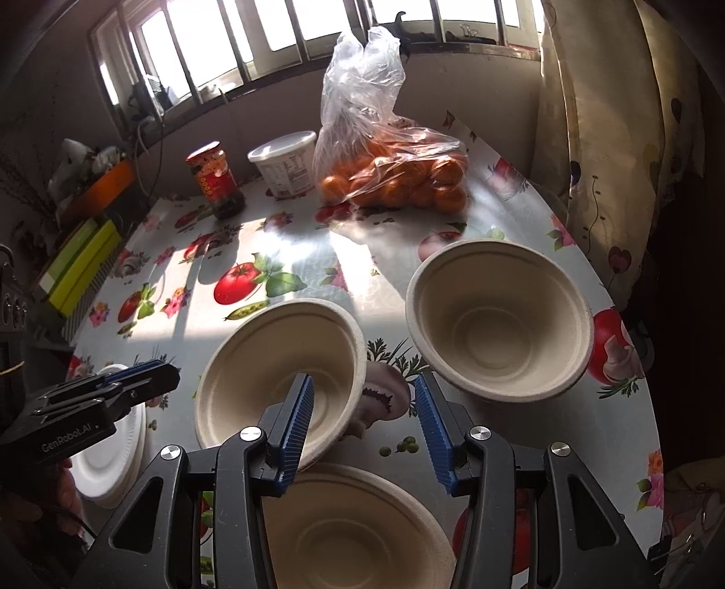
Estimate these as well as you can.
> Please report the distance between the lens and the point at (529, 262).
around 18.5 centimeters
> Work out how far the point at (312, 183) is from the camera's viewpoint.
around 43.2 centimeters
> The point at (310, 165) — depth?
around 40.3 centimeters
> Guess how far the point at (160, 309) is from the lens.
around 32.0 centimeters
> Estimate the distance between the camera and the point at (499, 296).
around 20.6 centimeters
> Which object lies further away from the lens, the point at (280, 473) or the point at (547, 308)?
the point at (547, 308)
